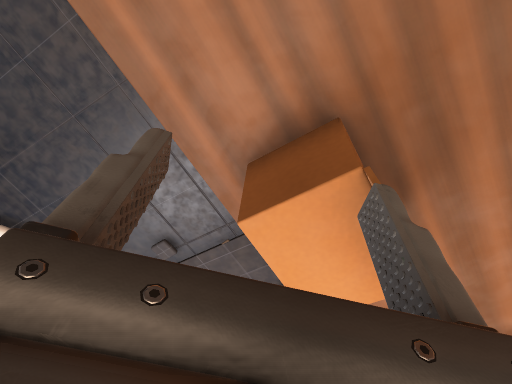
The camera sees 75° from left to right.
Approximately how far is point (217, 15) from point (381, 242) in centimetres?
22.7

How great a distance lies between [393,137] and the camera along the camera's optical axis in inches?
12.35

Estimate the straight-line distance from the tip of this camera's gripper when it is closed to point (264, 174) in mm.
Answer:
142

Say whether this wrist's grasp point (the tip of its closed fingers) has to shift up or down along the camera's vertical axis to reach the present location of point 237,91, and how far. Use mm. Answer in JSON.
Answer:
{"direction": "up", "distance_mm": 83}

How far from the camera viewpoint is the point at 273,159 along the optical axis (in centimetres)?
30.9

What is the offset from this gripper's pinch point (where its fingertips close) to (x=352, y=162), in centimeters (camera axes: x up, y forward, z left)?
(1.3, 7.9, -6.0)

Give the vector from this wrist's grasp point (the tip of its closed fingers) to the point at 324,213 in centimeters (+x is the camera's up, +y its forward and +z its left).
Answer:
(-2.3, 9.0, -4.3)

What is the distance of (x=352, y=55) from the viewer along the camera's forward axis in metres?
0.28

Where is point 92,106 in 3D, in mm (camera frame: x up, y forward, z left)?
(295, 1154, 565)

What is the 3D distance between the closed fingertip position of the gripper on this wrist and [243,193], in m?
0.14

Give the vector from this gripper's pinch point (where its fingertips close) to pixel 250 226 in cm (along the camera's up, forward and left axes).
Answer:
(-3.3, 10.1, 1.1)

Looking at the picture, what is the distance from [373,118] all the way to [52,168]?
133.7 cm

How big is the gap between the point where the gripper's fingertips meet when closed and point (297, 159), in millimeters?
134

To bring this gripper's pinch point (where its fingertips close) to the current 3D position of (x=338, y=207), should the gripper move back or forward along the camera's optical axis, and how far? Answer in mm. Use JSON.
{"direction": "forward", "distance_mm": 87}

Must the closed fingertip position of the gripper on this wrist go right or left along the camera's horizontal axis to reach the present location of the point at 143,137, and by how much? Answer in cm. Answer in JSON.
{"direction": "left", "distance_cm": 5.1}

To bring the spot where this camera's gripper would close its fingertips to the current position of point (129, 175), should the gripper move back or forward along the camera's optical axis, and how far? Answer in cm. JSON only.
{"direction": "back", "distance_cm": 4.4}

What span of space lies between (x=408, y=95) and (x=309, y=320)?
11.16 inches

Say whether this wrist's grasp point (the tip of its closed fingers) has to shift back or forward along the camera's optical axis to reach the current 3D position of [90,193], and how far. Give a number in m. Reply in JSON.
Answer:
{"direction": "back", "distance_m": 0.057}

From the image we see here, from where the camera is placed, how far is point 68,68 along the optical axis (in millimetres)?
1091

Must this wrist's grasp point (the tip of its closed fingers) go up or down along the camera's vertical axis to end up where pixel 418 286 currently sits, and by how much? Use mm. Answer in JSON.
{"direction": "down", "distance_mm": 36}
